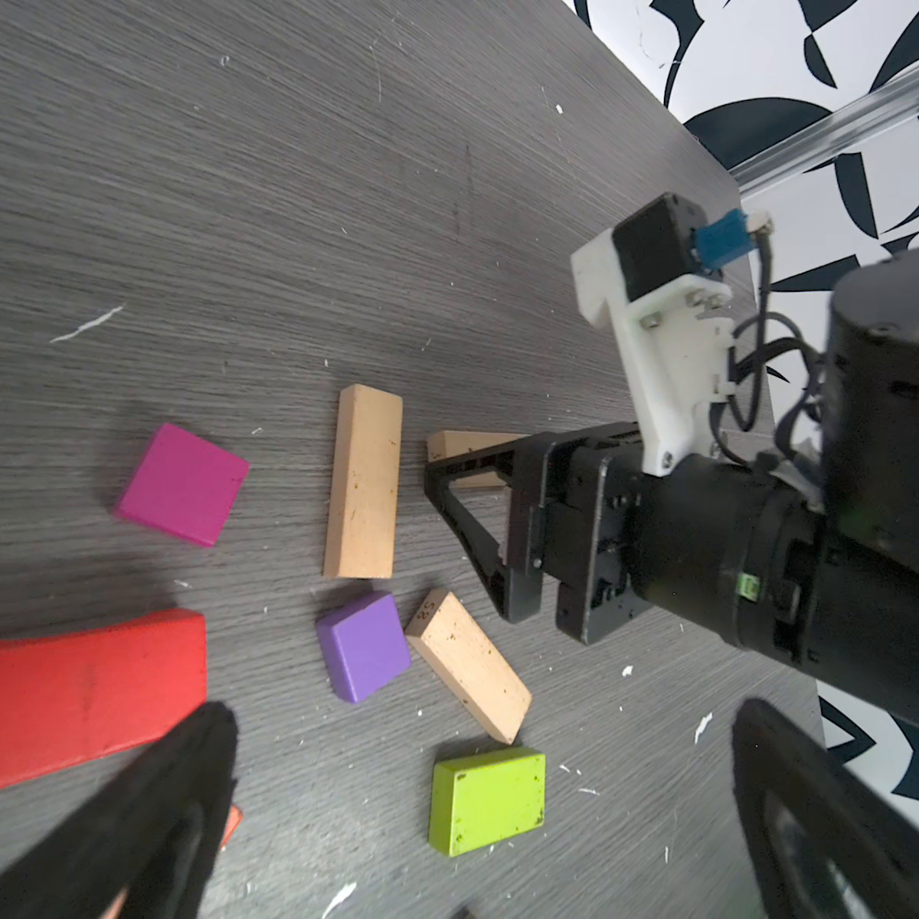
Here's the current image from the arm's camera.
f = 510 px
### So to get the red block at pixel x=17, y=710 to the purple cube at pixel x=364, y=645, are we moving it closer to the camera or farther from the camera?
farther

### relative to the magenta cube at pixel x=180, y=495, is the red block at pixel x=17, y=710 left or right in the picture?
left

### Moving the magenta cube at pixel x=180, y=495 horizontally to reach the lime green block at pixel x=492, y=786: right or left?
right

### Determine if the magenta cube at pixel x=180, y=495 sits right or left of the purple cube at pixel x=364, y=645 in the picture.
left

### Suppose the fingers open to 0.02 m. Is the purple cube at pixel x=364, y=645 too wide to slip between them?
Yes

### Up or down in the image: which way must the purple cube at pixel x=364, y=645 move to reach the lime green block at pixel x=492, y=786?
down

